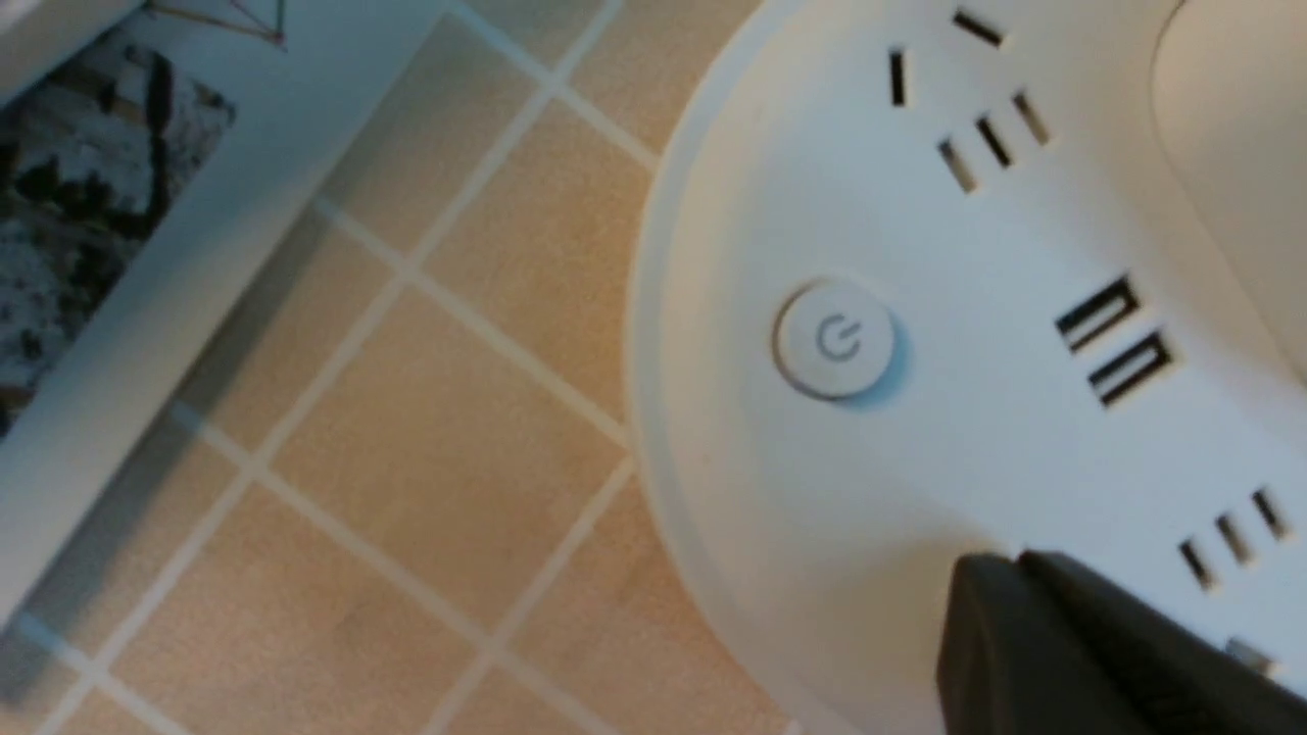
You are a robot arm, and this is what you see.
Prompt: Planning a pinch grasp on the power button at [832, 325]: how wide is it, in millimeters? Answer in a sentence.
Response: The true width of the power button at [832, 325] is 15 mm.

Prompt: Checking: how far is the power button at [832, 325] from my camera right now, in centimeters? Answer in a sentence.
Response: The z-distance from the camera to the power button at [832, 325] is 11.5 cm.

